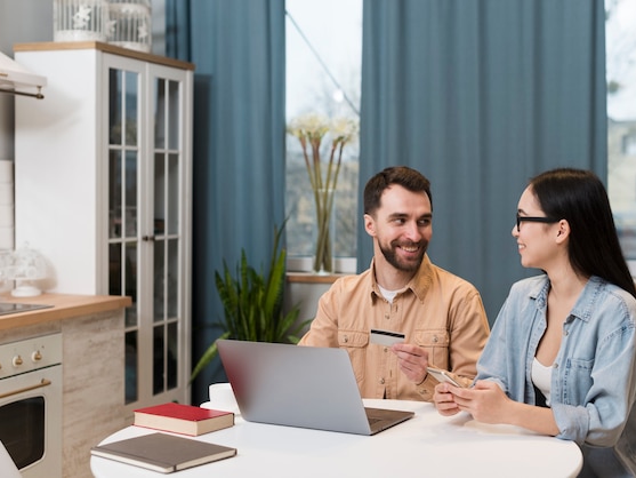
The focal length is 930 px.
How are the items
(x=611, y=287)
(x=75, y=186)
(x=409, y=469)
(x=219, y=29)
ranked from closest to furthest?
(x=409, y=469) → (x=611, y=287) → (x=75, y=186) → (x=219, y=29)

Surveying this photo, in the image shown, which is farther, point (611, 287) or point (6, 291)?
point (6, 291)

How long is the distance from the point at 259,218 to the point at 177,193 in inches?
17.5

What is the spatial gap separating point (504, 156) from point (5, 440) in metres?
2.42

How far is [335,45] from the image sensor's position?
4.70 meters

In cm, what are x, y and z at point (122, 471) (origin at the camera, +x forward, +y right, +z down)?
(188, -39, 47)

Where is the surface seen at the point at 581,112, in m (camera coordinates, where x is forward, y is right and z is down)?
(4.12, 1.16, -0.56)

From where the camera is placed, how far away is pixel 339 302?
295cm

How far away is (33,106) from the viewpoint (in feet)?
13.3

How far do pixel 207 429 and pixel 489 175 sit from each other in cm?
244

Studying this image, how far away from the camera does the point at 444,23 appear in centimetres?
432

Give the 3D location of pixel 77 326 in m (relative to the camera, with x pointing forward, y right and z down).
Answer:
(3.68, -0.95, 0.34)

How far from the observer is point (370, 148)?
4.41 m

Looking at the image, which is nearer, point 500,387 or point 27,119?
point 500,387

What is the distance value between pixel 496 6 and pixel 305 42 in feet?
3.33

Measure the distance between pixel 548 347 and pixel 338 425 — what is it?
0.59 m

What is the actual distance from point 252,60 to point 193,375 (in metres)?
1.58

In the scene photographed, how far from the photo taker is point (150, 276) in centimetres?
429

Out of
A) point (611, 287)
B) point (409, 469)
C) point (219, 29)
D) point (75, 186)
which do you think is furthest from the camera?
point (219, 29)

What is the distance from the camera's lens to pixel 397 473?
184 centimetres

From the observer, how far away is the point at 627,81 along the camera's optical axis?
4.21m

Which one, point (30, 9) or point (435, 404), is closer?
point (435, 404)

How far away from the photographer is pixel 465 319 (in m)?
2.83
